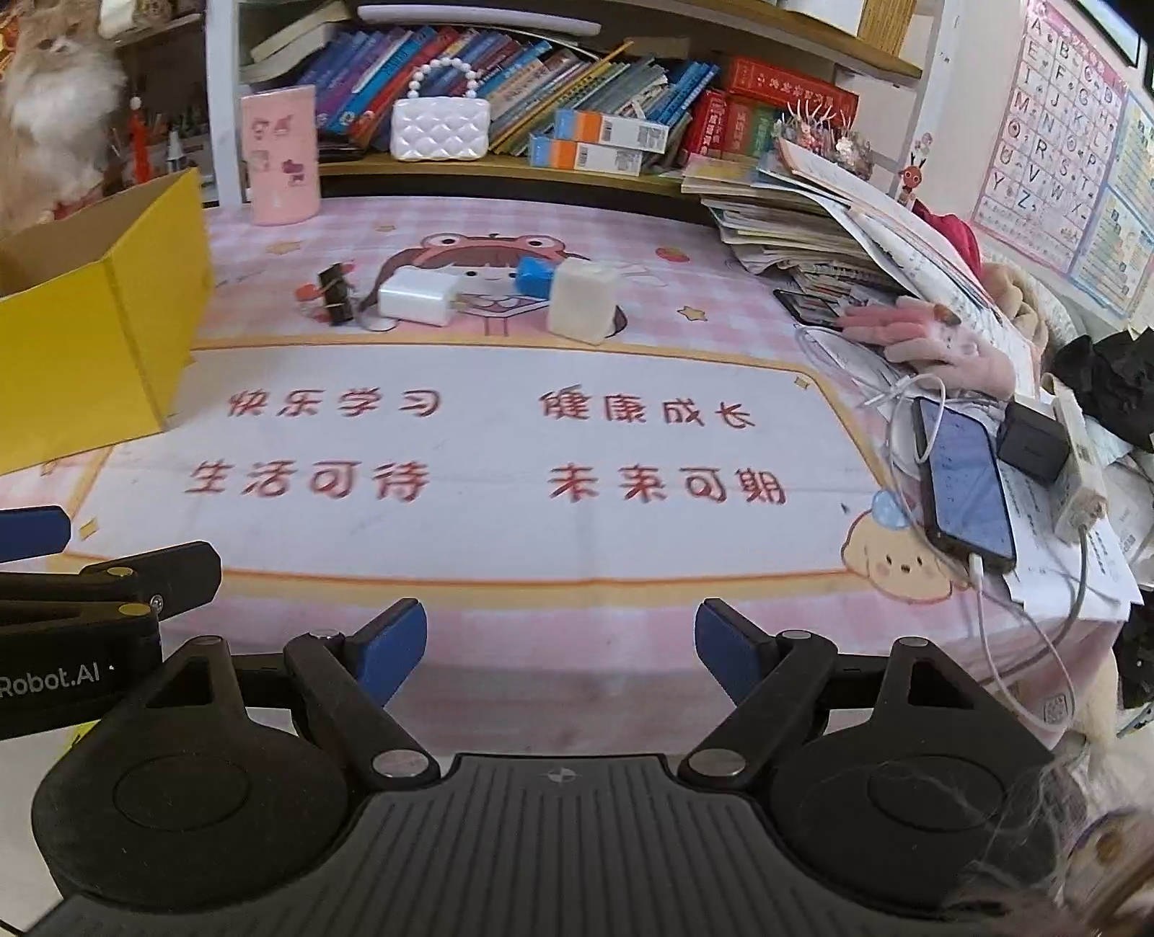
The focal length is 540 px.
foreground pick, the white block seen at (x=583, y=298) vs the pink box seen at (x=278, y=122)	white block
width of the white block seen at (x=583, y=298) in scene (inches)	1.8
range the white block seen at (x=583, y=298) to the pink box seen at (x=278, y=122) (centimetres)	40.9
